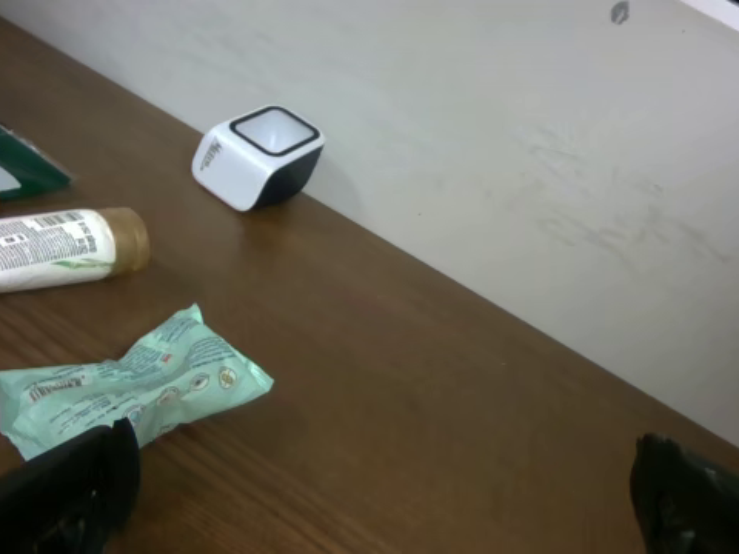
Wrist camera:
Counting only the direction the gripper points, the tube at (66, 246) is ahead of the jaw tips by 8.3 inches.
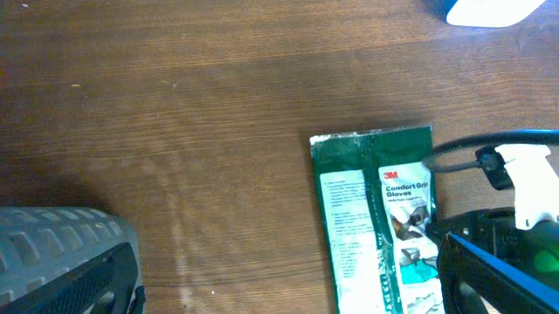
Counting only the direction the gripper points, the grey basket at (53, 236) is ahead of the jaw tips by 4.0 inches.
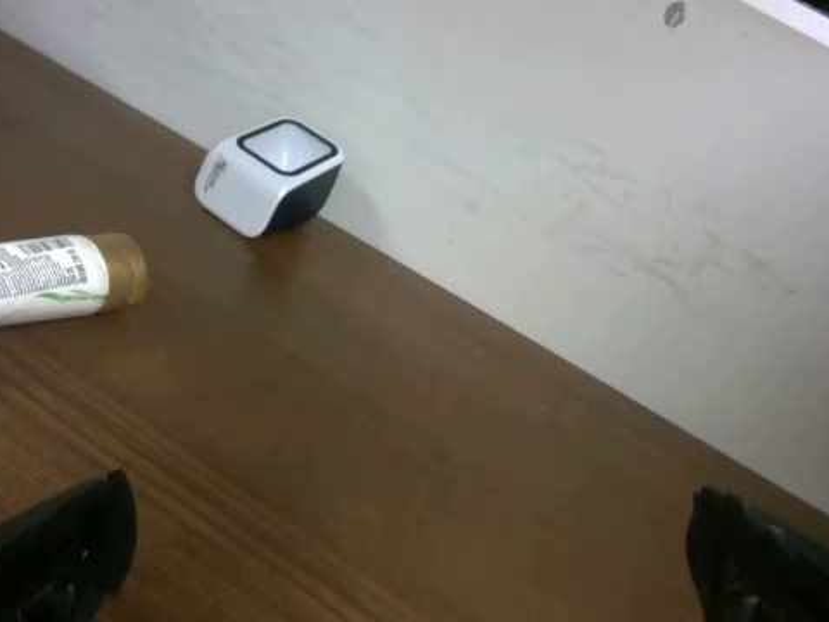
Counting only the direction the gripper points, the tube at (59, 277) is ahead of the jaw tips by 8.4 inches.
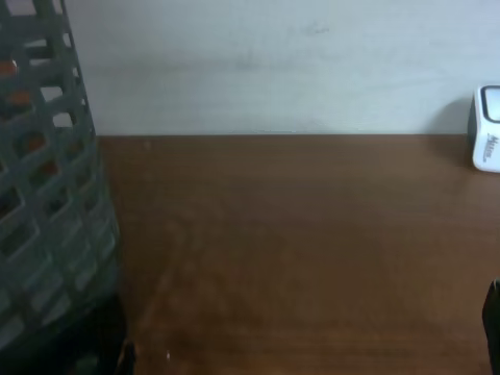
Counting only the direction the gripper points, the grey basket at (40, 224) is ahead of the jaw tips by 4.4 inches.
